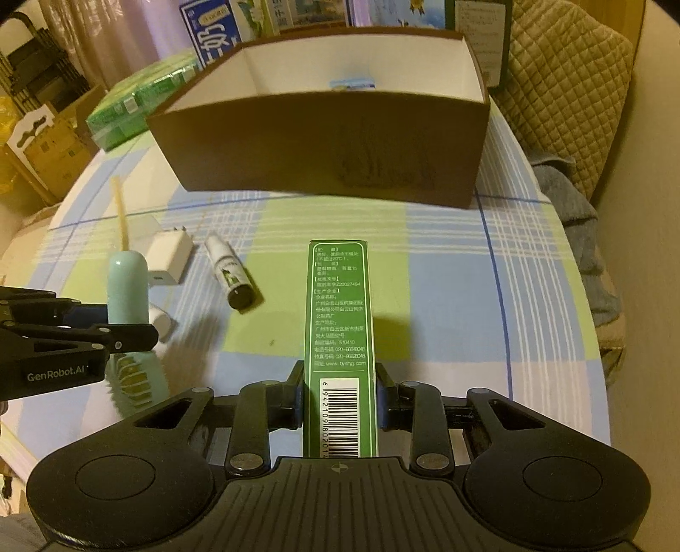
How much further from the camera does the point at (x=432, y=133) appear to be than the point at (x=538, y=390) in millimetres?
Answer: 32
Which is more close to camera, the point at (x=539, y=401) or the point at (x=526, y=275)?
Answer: point at (x=539, y=401)
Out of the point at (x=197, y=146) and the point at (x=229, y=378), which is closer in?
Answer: point at (x=229, y=378)
